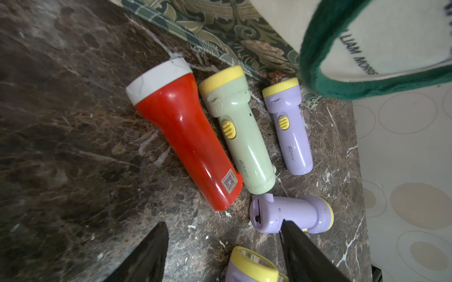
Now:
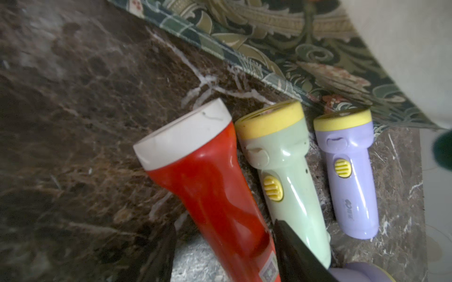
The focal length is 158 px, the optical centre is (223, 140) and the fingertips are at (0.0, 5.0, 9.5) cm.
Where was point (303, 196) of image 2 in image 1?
[249, 132]
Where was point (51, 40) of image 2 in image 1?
[53, 19]
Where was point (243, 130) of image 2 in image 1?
[203, 87]
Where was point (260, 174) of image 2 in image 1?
[220, 121]
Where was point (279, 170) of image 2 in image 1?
[231, 113]
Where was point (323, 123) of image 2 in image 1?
[267, 90]
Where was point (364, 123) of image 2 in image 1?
[292, 86]
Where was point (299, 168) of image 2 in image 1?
[245, 112]
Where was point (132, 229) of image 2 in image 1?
[127, 160]
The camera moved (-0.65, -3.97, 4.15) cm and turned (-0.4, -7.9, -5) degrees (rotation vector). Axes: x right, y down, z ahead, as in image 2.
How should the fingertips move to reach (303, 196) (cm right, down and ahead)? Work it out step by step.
Match in image 1: (249, 132)
Lens distortion: small
Without the rotation = (249, 132) rotated by (0.4, 7.9, 5) degrees = (273, 134)
Disparity in y = 134 - 196 = -62 px
Pixels from centre = 134 - 140 = -6 px
Depth = (focal length · move down - pixels from centre · move ahead) / disparity = (158 · (-3.97) - (-6) · 4.15) / (-62) = (-627.26 - (-24.9)) / (-62) = -602.36 / (-62) = 9.7 cm
Right of the camera ≈ 4.9 cm
Down from the camera ≈ 3.2 cm
From the fingertips = (right, down, depth) - fingertips = (4.9, 3.2, 9.7) - (0.0, 5.0, 9.5) = (4.9, -1.8, 0.2) cm
Between the fingers? maybe
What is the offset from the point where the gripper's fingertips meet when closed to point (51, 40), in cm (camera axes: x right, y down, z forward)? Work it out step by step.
Match in image 1: (53, 19)
Lens distortion: small
Without the rotation = (53, 19) rotated by (0.4, 7.9, 5) degrees = (103, 20)
Disparity in x = 103 - 51 = 52 px
Pixels from centre = 103 - 223 = -120 px
Depth = (focal length · move right - pixels from centre · move ahead) / disparity = (158 · (-0.65) - (-120) · 4.15) / 52 = (-102.7 - (-498)) / 52 = 395.3 / 52 = 7.6 cm
Right of the camera ≈ -8.3 cm
Down from the camera ≈ -4.5 cm
From the fingertips = (right, down, depth) - fingertips = (-8.3, -4.5, 7.6) - (0.0, 5.0, 9.5) = (-8.3, -9.5, -1.9) cm
Between the fingers? no
